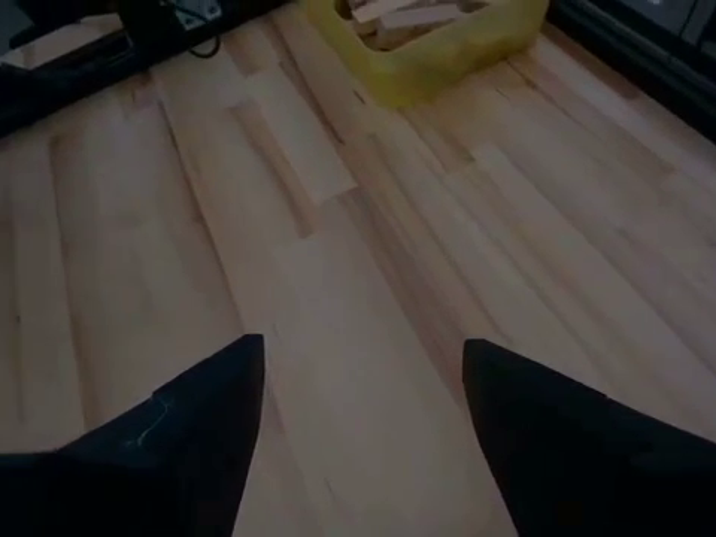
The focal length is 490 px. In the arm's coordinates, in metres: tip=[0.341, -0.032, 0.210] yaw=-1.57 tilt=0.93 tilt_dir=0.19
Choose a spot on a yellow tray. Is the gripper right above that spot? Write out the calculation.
Yellow tray: at (406, 73)
Where the gripper would land: (429, 487)
Offset right in the picture ≈ 0.018 m (measured in the arm's xy plane; from this camera angle, the point appears left of the landing spot)
Offset up in the picture ≈ 0.327 m
Picture right, in the arm's axes = (cos(yaw), sin(yaw)) = (cos(-1.57), sin(-1.57)) = (0.001, -1.000)
Picture up, in the arm's axes = (-sin(yaw), cos(yaw)) = (1.000, 0.001)
Move = offset right × picture right + offset up × picture up = 0.018 × (0.001, -1.000) + 0.327 × (1.000, 0.001) = (0.327, -0.018) m
New position = tip + move = (0.341, -0.032) + (0.327, -0.018) = (0.668, -0.050) m
Length of the move = √(0.327² + (-0.018)²) = 0.327 m
Lined up (within 0.02 m)? 0.327 ≥ 0.02, so no
